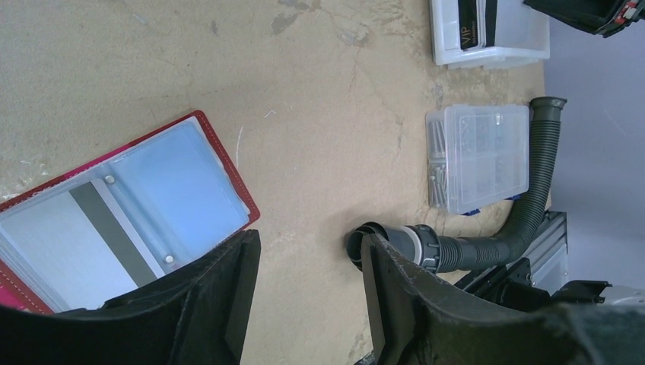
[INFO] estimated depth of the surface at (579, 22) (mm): 347
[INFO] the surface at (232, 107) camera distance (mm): 274
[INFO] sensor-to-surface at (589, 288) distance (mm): 442
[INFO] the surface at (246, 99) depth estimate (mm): 281
